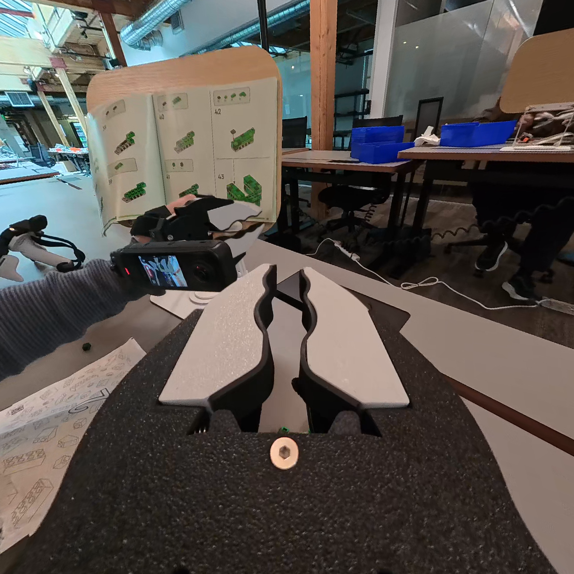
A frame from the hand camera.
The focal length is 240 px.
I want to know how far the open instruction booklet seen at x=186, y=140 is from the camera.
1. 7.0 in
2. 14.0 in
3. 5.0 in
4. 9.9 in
2. 14.0 in
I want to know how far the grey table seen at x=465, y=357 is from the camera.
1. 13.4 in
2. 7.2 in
1. 13.4 in
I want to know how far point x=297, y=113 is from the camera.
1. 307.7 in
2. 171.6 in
2. 171.6 in
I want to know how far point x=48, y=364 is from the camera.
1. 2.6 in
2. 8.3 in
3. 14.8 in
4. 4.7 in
3. 14.8 in
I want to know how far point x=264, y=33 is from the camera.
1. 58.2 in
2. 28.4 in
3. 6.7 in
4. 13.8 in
1. 58.2 in
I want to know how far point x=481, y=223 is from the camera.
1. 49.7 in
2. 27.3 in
1. 49.7 in
